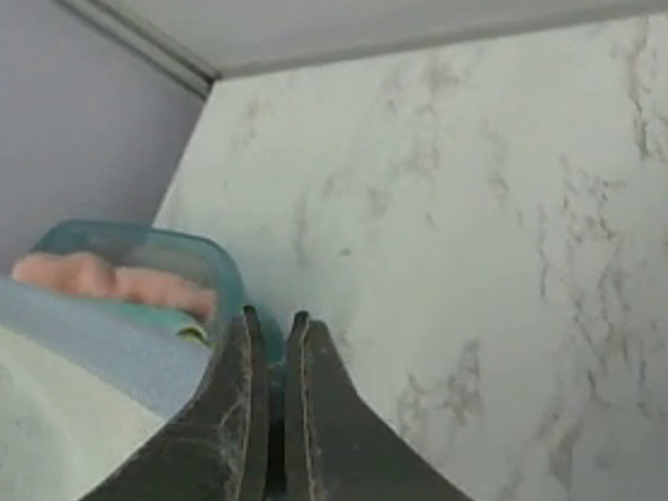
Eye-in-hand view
<question>How far into the scene is the spot at (235,427), counting from the camera?
(a) 10 centimetres
(b) 47 centimetres
(c) 22 centimetres
(d) 101 centimetres</question>
<answer>a</answer>
<question>between the spot at (309,152) and the spot at (555,319) which is further from camera
(a) the spot at (309,152)
(b) the spot at (555,319)</question>
<answer>a</answer>
<question>Please compare the spot at (536,150) and the spot at (647,242) and say which is nearer to the camera.
(a) the spot at (536,150)
(b) the spot at (647,242)</question>
<answer>b</answer>
<question>What's the camera depth reading for the spot at (18,10)?
(a) 86 centimetres
(b) 54 centimetres</question>
<answer>a</answer>
<question>What's the distance to the spot at (213,441) from the camera position?
(a) 5 centimetres
(b) 9 centimetres</question>
<answer>b</answer>
<question>What's the length of the vector from the spot at (647,242) to the spot at (309,152)?
(a) 22 centimetres
(b) 33 centimetres</question>
<answer>b</answer>
